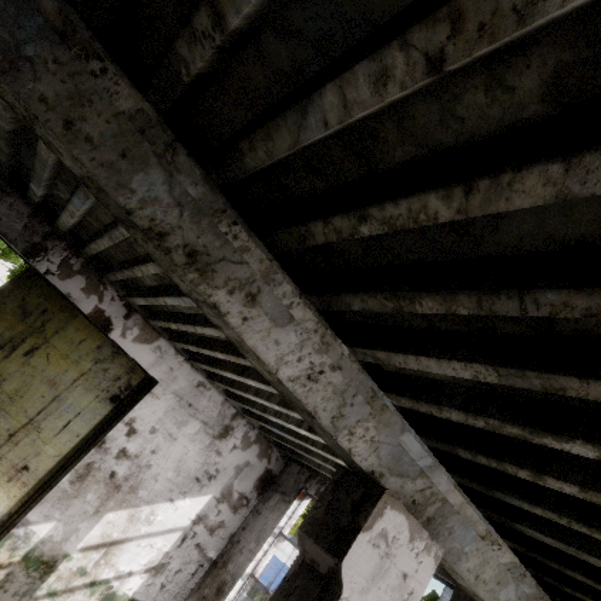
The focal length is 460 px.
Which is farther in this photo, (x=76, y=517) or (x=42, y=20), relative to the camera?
(x=76, y=517)

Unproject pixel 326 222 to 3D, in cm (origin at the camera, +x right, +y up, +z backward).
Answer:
(15, 41, -232)

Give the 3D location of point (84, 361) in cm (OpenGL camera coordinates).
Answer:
(-358, -99, -827)

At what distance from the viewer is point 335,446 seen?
326 centimetres

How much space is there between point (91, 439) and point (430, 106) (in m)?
8.39

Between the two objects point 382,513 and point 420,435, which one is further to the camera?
point 420,435

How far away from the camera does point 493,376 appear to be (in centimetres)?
234

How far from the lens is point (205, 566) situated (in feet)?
29.8

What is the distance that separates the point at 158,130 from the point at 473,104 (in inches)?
61.4

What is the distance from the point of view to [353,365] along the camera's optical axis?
294 centimetres

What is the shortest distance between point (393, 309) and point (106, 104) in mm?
1792

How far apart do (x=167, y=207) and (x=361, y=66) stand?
137 cm

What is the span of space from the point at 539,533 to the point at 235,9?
410 cm

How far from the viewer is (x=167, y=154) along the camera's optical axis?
7.81 feet

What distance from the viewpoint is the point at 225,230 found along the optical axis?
256 centimetres

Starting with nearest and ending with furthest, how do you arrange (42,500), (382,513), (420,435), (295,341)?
(295,341), (382,513), (420,435), (42,500)

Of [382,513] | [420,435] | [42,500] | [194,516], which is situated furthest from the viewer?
[194,516]

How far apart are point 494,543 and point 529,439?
1663 mm

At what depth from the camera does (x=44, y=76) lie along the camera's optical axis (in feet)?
7.19

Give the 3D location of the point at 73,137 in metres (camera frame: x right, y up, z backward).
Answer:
(-1.08, 0.80, -2.29)

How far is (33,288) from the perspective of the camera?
25.9 feet

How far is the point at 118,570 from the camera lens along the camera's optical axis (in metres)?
8.33

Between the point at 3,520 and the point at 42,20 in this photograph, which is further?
the point at 3,520
